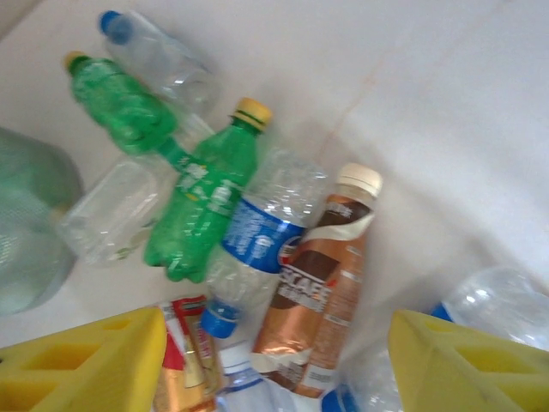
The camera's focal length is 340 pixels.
Along the approach direction, how far is the bottle at (273, 212) past the fingertips, in centimeters? Answer in a sentence.
The remaining forward travel before the fingers are even with the bottle at (273, 212) is 14.4 cm.
Tell me if the blue label at (260, 239) is further right than the fingers. Yes or no?
No.
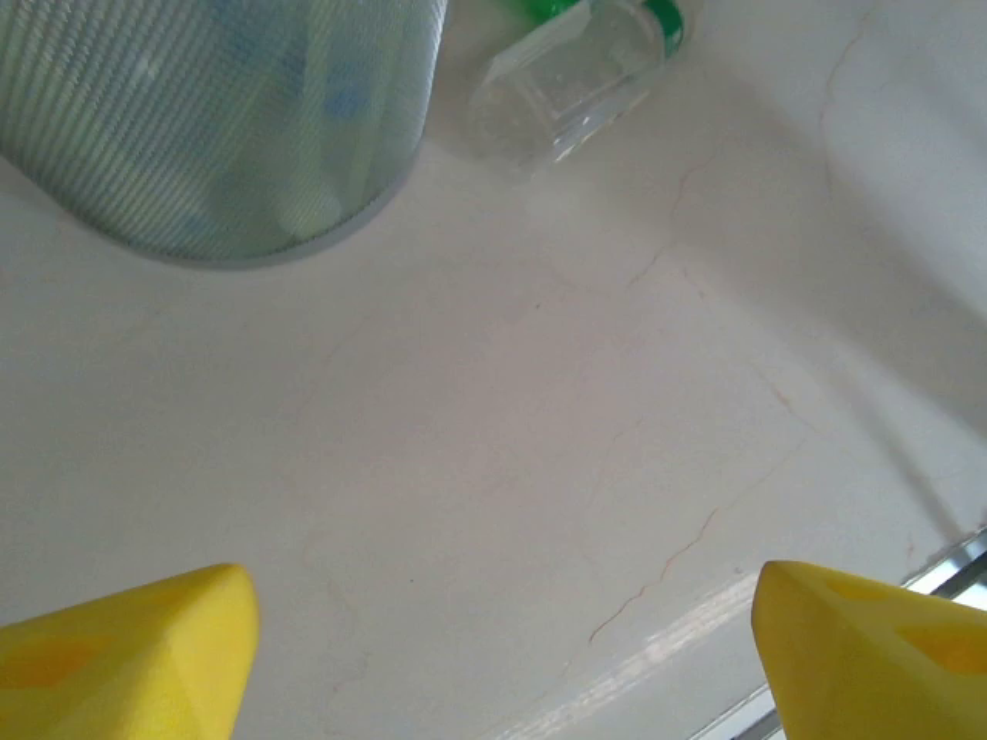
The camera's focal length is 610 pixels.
Along the approach direction, how far is the bottle at (583, 68) past the fingertips, in centimeters? Answer in a sentence.
The remaining forward travel before the fingers are even with the bottle at (583, 68) is 35.5 cm.
Tell me if the bottle at (583, 68) is further right than the fingers. Yes or no?
Yes.
